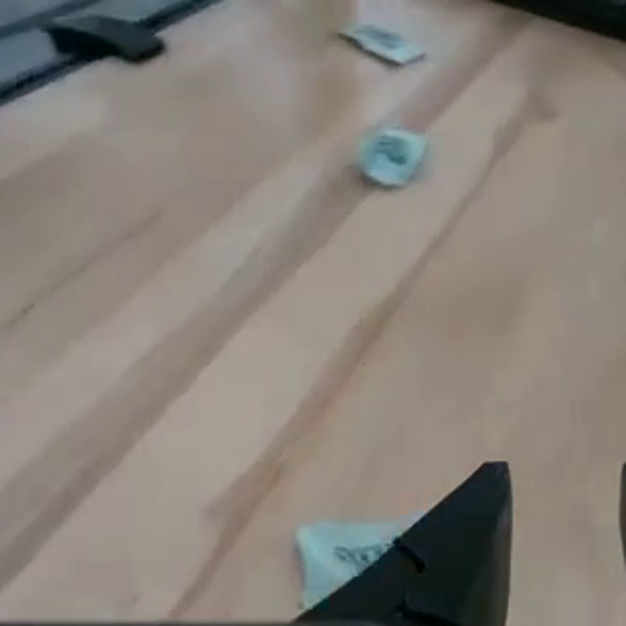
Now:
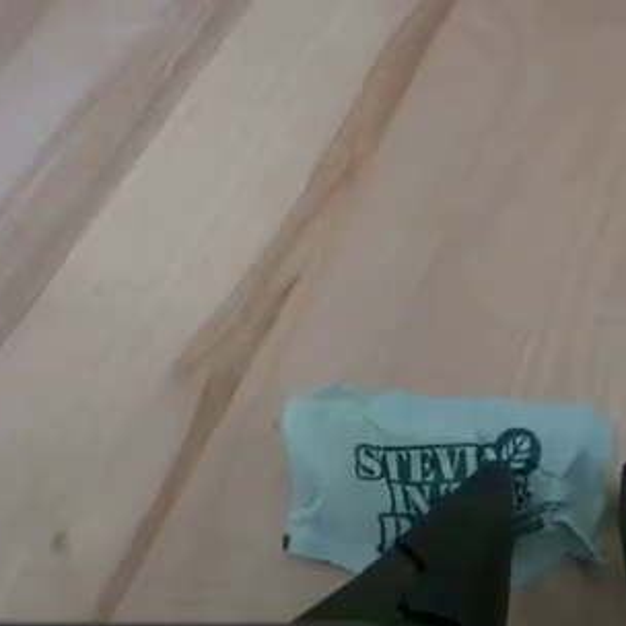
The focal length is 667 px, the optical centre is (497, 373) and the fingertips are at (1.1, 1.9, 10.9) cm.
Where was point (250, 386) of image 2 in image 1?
[256, 522]
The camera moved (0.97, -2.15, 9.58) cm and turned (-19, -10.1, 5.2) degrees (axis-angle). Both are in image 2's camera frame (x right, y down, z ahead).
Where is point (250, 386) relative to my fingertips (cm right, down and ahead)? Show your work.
In image 1: (256, 522)
Lens distortion: small
Without the rotation = (256, 522) rotated by (19, 10.1, -5.2) degrees = (390, 311)
Parallax in x = 390 − 250 = 140 px
Pixels from centre = 390 − 497 = -107 px
Depth = (focal length × move right − pixels from centre × move ahead) / parallax = (667 × 0.97 − (-107) × 9.58) / 140 = (646.99 − (-1025.06)) / 140 = 1672.05 / 140 = 11.9 cm
Right of the camera = (x − centre x) × depth / focal length = (250 − 497) × 11.9 / 667 = -4.4 cm
Down from the camera = (y − centre y) × depth / focal length = (386 − 373) × 11.9 / 667 = 0.2 cm
From the fingertips = (right, down, depth) − fingertips = (-4.4, 0.2, 11.9) − (1.1, 1.9, 10.9) = (-5.5, -1.7, 1.0) cm
Between the fingers? no
